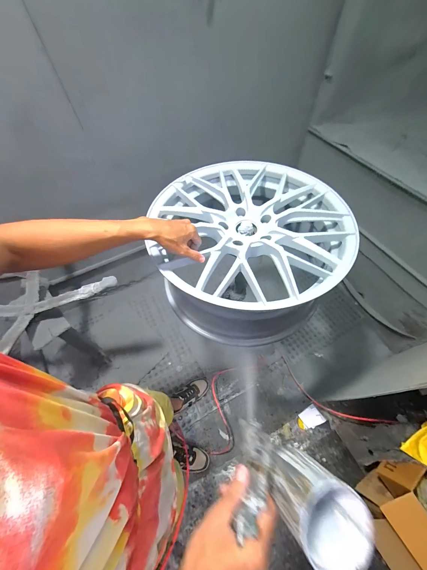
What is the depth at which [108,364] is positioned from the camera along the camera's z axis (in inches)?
53.35

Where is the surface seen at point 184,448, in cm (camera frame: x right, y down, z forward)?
(-14.6, 82.2, 111.2)

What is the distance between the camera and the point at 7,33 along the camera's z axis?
1.590 feet

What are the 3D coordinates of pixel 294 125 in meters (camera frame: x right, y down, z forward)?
(0.450, -0.884, 1.230)

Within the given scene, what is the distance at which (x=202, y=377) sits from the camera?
4.333ft

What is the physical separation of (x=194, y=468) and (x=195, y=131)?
62.95 inches

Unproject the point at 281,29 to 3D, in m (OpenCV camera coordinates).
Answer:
(0.242, -0.910, 0.789)

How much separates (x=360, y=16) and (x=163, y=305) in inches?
66.46

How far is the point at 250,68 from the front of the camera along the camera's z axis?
89.2 centimetres

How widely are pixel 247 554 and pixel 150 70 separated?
0.99 m

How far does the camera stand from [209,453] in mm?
1104

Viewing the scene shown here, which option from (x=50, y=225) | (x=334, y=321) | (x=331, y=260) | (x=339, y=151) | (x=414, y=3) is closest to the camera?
(x=50, y=225)

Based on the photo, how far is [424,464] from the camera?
2.586 feet

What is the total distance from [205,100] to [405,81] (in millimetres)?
911

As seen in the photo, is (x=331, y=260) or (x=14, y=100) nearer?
(x=331, y=260)

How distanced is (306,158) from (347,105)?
0.28 metres

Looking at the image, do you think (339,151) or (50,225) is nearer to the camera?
(50,225)

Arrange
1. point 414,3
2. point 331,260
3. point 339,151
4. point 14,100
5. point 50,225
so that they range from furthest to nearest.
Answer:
point 339,151, point 414,3, point 14,100, point 331,260, point 50,225

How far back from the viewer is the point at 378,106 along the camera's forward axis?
1.08 m

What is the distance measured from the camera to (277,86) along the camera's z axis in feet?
3.33

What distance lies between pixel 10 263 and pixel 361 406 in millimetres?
1603

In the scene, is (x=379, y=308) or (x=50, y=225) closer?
(x=50, y=225)

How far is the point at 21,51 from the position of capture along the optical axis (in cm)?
52.9
